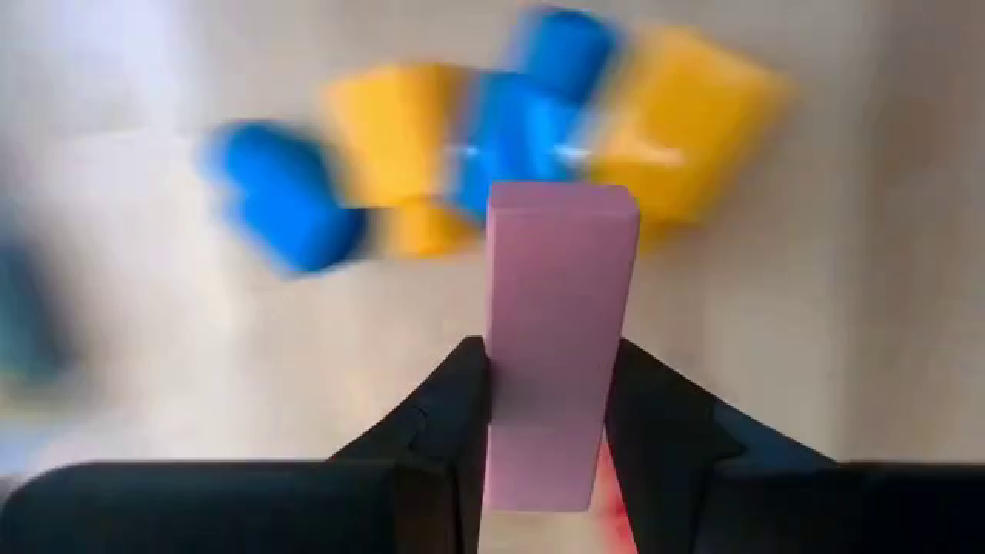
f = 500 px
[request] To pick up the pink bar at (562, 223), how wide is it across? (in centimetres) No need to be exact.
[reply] Approximately 2 centimetres.
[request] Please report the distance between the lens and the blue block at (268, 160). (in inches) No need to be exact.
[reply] It's 6 inches away.
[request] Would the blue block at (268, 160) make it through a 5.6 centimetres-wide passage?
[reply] Yes
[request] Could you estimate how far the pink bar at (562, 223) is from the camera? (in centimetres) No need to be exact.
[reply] 8 centimetres from the camera.
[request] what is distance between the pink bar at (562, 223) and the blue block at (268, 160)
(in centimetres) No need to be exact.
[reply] Somewhere around 12 centimetres.
